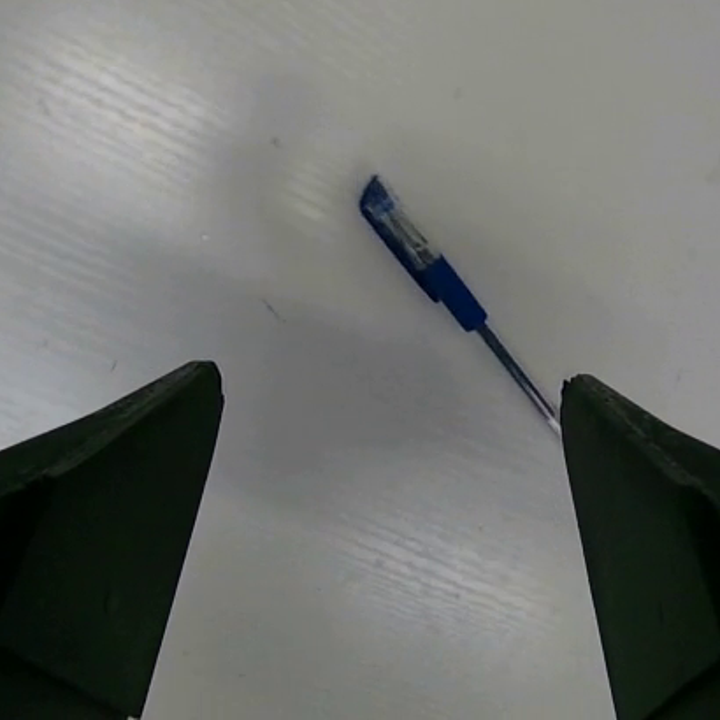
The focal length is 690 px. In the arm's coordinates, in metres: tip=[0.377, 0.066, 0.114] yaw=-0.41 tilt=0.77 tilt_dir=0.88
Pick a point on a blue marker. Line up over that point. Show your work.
Blue marker: at (381, 209)
Where the gripper would land: (327, 311)
Error right in the image ≈ 0.018 m
Error up in the image ≈ 0.036 m
Image right, in the arm's axes = (cos(yaw), sin(yaw)) = (cos(-0.41), sin(-0.41)) = (0.917, -0.399)
Image up, in the arm's axes = (-sin(yaw), cos(yaw)) = (0.399, 0.917)
Move = error right × image right + error up × image up = 0.018 × (0.917, -0.399) + 0.036 × (0.399, 0.917) = (0.031, 0.026) m
Target = tip + move = (0.377, 0.066) + (0.031, 0.026) = (0.408, 0.092) m
Distance to move = √(0.031² + 0.026²) = 0.040 m
Lined up to begin with (within 0.02 m)? 0.040 ≥ 0.02, so no
